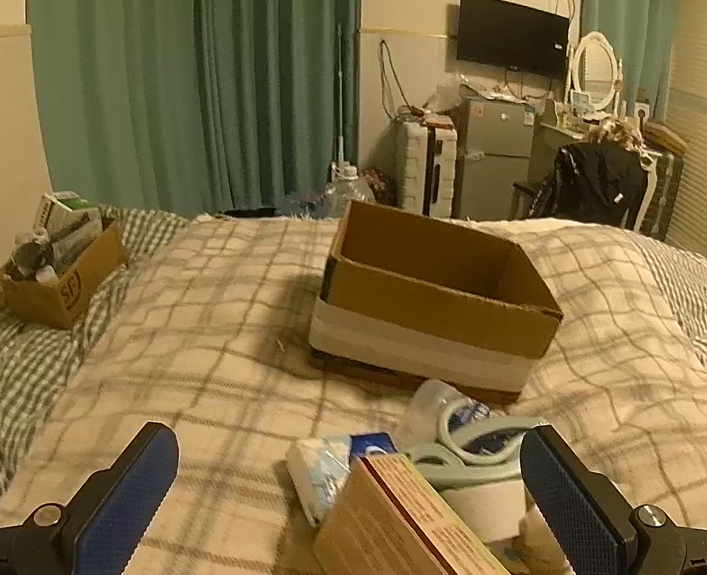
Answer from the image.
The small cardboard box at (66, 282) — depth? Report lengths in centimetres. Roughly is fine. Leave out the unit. 54
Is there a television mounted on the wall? Yes, there is.
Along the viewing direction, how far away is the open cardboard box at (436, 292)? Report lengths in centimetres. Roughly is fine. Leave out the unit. 33
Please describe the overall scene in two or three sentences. The photo shows a bedroom, with an open cardboard box and a group of small household items resting on a plaid bedspread. Two gripper fingers with blue pads are visible at the lower edges of the view. In the background are curtains, a small refrigerator, a suitcase, a wall-mounted screen and a dressing table with an oval mirror.
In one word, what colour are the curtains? Green
